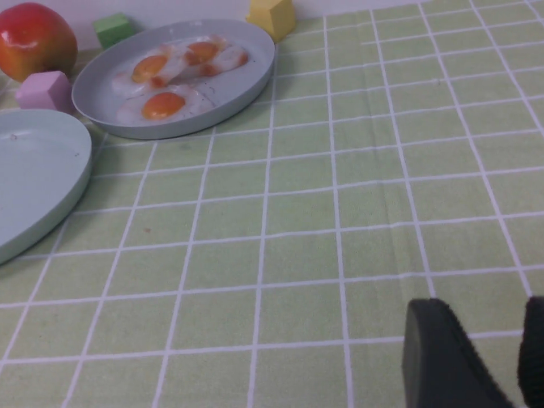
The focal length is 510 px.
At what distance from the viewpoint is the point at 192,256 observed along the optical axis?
32.5 cm

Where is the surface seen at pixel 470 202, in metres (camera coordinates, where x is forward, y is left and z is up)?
(0.318, -0.123, 0.001)

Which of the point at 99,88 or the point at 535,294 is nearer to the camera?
the point at 535,294

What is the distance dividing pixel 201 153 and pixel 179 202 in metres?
0.055

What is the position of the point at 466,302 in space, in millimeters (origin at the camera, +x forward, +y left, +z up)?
(268, -102, -52)

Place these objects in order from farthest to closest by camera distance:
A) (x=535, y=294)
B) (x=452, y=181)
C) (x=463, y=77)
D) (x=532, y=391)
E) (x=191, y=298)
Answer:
(x=463, y=77)
(x=452, y=181)
(x=191, y=298)
(x=535, y=294)
(x=532, y=391)

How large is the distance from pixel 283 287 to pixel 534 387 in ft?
0.646

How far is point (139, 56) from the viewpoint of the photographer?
0.532 metres

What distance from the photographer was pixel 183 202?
364mm

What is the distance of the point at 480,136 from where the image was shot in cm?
36.2

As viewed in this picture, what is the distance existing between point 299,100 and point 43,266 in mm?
236

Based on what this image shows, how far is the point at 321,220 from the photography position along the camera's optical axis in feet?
1.079

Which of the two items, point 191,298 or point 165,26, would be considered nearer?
point 191,298

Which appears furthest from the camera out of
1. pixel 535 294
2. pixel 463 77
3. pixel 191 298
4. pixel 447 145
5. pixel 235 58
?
pixel 235 58

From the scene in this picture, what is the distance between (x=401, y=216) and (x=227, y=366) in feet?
0.459

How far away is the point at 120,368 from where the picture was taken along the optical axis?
27.4 cm

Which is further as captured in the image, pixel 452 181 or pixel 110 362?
pixel 452 181

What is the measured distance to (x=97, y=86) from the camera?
1.616ft

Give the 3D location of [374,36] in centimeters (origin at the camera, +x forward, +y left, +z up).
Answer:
(49.2, -9.7, 15.9)

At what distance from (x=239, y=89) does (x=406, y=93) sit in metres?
0.143

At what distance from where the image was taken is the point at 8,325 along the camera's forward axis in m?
0.309

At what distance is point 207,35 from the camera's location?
0.531 meters

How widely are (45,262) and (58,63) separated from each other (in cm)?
24.6
